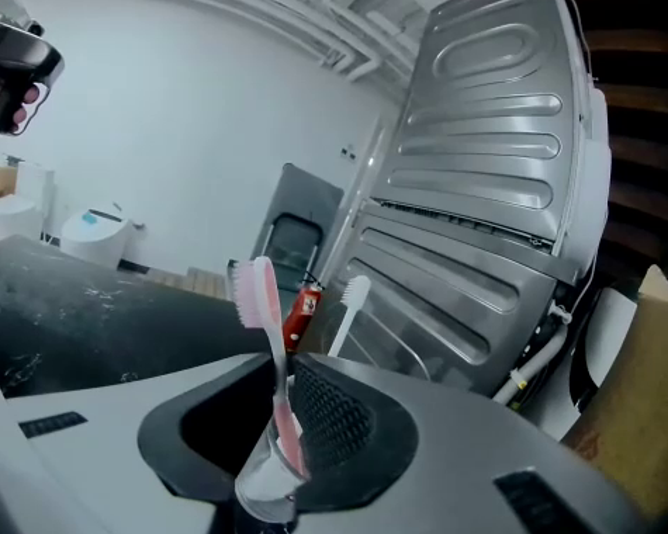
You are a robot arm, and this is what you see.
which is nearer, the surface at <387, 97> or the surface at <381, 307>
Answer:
the surface at <381, 307>
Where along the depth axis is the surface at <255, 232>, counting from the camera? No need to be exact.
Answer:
1.8 m
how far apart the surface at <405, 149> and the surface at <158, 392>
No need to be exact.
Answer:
0.7 m
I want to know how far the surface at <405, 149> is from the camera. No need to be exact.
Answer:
0.5 m
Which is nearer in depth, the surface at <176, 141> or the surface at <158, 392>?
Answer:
the surface at <158, 392>
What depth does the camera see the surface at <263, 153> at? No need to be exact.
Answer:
1.6 m
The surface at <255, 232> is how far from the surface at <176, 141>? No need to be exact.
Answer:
1.1 m
